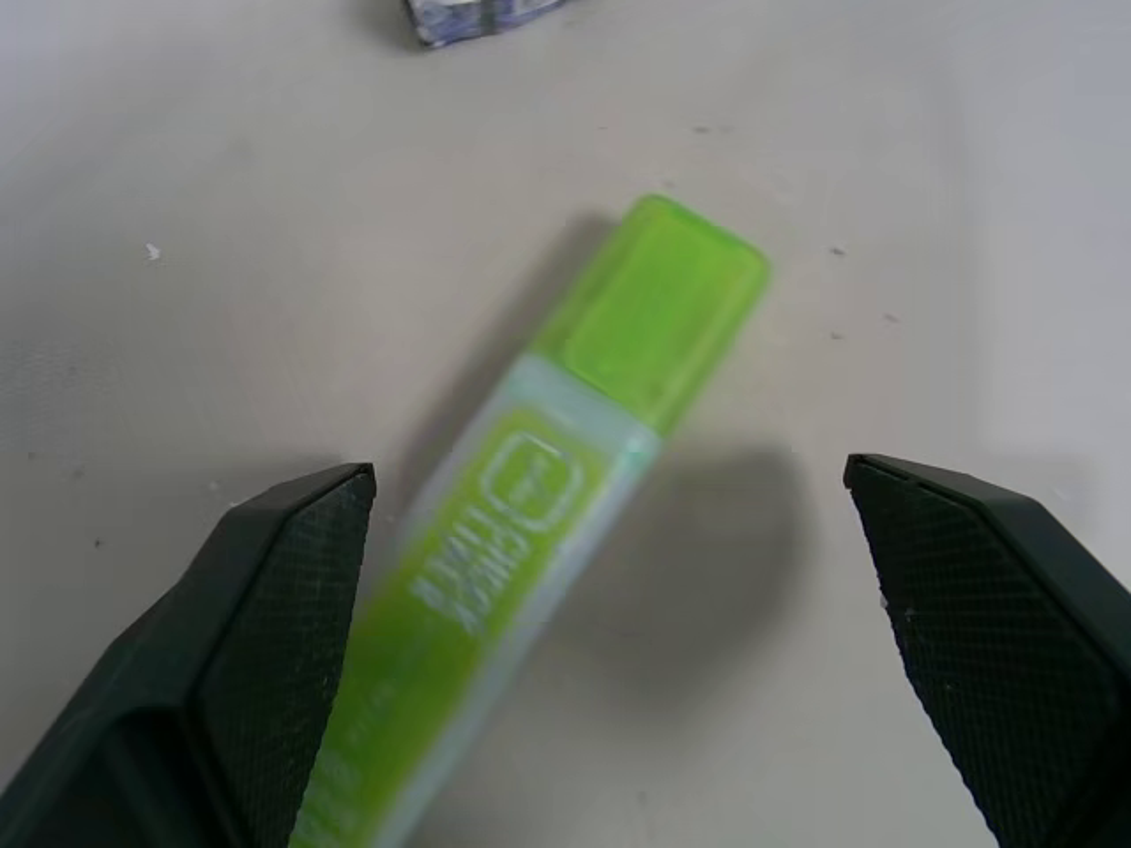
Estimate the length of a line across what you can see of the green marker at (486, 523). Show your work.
True size ≈ 2.7 cm
Edge pixels: (426, 484), (573, 581)
Size in the image = √((573 − 426)² + (581 − 484)²) = 176 px
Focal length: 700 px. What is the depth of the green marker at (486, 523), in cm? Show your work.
Depth = focal length × true size / size in the image = 700 × 2.7 / 176 = 10.7 cm
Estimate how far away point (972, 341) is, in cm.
13.1
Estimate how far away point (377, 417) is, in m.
0.127
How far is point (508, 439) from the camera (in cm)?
10.4
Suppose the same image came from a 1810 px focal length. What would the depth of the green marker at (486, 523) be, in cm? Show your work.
Depth = focal length × true size / size in the image = 1810 × 2.7 / 176 = 27.8 cm
